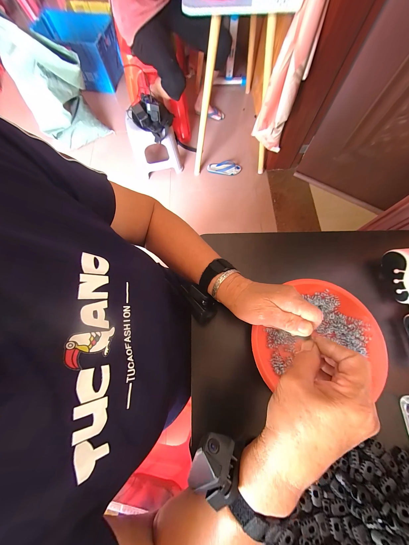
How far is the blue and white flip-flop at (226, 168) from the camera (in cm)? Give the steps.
Edges: (206, 168), (241, 168)
Real size: about 26.4 cm
Size in pixels = 241 - 206 = 35 px
Focal length: about 190 px
Depth = focal length * real size / size in pixels = 190 * 26.4 / 35 = 143.3 cm
